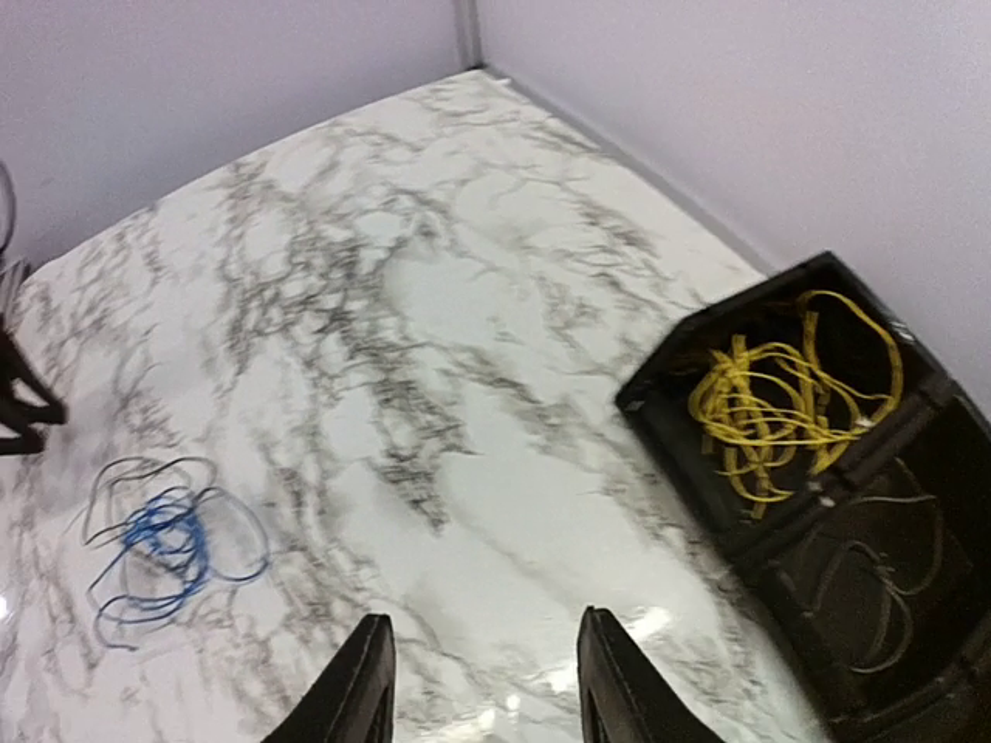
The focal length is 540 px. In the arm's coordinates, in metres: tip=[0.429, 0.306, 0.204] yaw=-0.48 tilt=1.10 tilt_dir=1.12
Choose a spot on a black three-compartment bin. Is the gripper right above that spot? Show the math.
Black three-compartment bin: at (889, 643)
Where the gripper would land: (511, 686)
Gap right in the image ≈ 0.224 m
Gap up in the image ≈ -0.014 m (measured parallel to the ground, though from here the point appears above the landing spot)
Image right, in the arm's axes = (cos(yaw), sin(yaw)) = (cos(-0.48), sin(-0.48)) = (0.887, -0.462)
Image up, in the arm's axes = (-sin(yaw), cos(yaw)) = (0.462, 0.887)
Move = gap right × image right + gap up × image up = 0.224 × (0.887, -0.462) + (-0.014) × (0.462, 0.887) = (0.192, -0.116) m
New position = tip + move = (0.429, 0.306) + (0.192, -0.116) = (0.621, 0.190) m
Length of the move = √(0.192² + (-0.116)²) = 0.224 m
Lined up (within 0.02 m)? 0.224 ≥ 0.02, so no
